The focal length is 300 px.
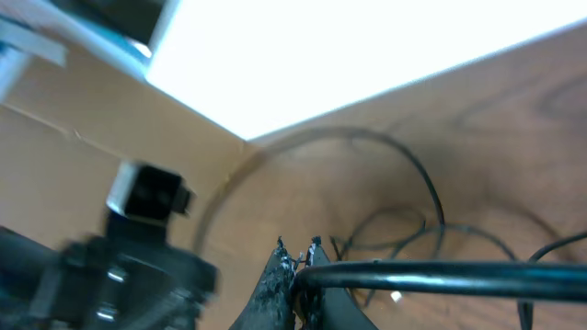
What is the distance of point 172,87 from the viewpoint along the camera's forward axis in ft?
2.78

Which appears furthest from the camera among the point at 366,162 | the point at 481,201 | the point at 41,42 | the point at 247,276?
the point at 41,42

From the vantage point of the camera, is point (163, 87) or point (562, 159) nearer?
point (562, 159)

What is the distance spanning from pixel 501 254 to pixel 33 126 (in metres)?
0.93

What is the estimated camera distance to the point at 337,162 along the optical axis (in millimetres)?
549

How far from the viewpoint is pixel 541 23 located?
0.34m

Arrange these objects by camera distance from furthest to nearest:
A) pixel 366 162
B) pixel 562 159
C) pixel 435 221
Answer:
pixel 366 162, pixel 435 221, pixel 562 159

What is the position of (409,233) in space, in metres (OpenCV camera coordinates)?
(0.142, 0.084, 0.366)

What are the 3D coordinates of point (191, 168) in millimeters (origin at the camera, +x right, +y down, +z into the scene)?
(-307, 11, 899)

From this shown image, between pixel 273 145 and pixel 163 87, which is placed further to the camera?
pixel 163 87

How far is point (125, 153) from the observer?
2.638ft

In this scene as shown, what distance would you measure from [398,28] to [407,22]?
0.01m

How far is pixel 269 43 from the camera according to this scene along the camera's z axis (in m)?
0.54

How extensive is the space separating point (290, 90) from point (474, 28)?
0.36 metres

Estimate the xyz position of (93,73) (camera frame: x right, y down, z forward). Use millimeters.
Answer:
(-530, -241, 777)

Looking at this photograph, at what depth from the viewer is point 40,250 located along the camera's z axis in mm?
228

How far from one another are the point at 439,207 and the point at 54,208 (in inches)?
32.58

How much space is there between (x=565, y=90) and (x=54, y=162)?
95.4 centimetres

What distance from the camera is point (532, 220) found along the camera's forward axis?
274mm

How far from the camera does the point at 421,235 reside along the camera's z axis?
35.2 centimetres

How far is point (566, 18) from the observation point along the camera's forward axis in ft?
1.08

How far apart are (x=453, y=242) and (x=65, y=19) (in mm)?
979

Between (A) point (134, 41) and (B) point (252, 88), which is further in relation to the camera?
(A) point (134, 41)
